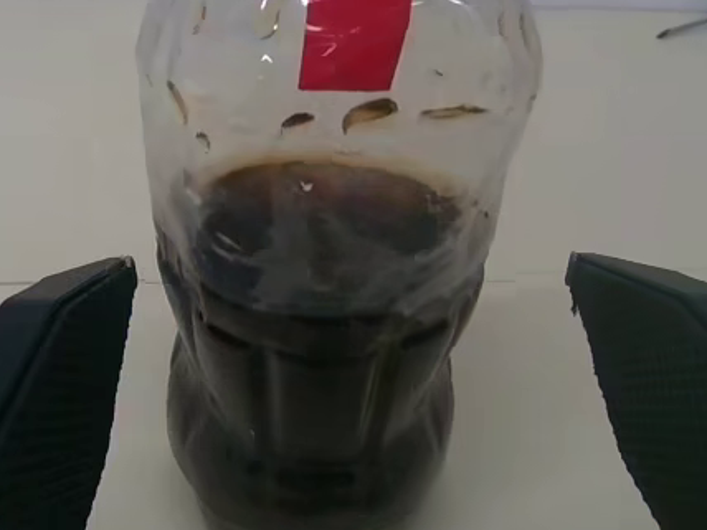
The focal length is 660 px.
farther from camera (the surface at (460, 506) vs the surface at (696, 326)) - the surface at (460, 506)
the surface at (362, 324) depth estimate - 100 millimetres
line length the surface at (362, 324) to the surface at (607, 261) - 37 millimetres
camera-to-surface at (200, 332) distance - 105 millimetres
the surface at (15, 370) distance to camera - 63 millimetres
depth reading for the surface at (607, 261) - 98 millimetres
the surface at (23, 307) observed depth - 73 millimetres
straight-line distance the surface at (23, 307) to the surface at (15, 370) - 12 millimetres
